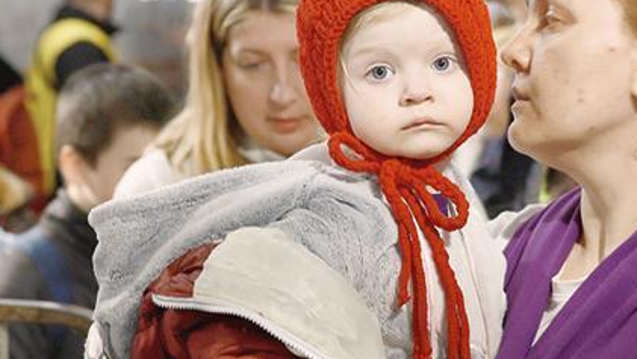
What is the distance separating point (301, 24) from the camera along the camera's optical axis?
221cm

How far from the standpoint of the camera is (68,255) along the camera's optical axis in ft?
14.0

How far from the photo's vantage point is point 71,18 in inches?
274

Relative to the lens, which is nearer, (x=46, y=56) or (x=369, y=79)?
(x=369, y=79)

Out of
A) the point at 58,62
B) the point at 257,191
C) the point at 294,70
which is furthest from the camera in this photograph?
the point at 58,62

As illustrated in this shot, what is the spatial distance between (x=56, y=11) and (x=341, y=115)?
18.4 feet

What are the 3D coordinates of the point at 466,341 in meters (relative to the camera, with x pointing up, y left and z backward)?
(-0.22, -0.20, -2.17)

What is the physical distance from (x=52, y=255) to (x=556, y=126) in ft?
7.29

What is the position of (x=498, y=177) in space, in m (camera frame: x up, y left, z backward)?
(0.00, -0.53, -4.74)

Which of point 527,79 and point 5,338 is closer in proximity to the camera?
point 527,79

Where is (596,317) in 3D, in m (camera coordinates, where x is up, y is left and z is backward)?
(-0.18, -0.37, -2.16)

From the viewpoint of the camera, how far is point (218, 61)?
3369mm

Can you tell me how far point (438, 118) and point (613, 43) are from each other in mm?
314

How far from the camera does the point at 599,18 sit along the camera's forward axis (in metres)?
2.28

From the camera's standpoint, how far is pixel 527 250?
8.06 feet

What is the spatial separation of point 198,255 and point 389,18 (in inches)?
15.7

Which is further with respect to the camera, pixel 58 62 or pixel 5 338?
pixel 58 62

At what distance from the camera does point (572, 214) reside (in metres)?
2.49

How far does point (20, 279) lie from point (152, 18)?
16.6 feet

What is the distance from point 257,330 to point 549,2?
711mm

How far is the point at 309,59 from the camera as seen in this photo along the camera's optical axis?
2.19 meters

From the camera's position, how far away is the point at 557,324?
2201mm

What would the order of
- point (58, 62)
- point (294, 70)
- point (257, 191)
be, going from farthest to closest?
1. point (58, 62)
2. point (294, 70)
3. point (257, 191)
